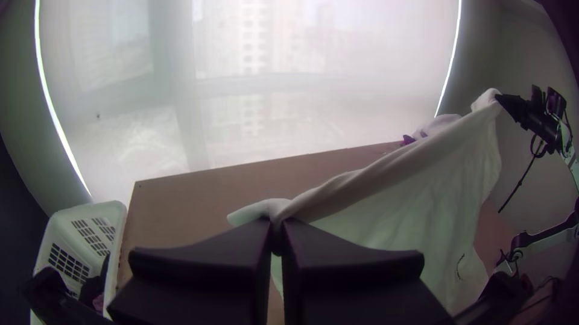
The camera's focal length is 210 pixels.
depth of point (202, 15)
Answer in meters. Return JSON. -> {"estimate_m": 0.457}
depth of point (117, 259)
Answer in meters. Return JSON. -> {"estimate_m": 0.337}
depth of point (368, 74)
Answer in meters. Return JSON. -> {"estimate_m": 0.711}
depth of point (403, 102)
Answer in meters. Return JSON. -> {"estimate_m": 0.823}
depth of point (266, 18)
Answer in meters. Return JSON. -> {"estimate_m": 0.505}
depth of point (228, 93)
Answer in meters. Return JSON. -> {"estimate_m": 0.645}
